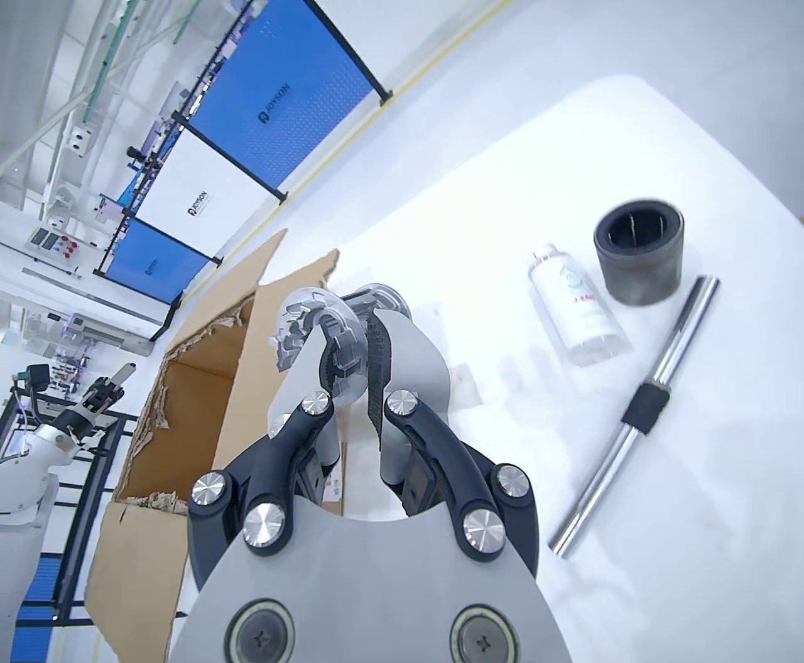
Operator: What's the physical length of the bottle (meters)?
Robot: Roughly 0.113 metres at its longest.
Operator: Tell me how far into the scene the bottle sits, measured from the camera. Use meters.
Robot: Roughly 0.230 metres from the viewpoint.
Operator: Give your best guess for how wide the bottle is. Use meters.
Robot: I'd put it at 0.044 metres.
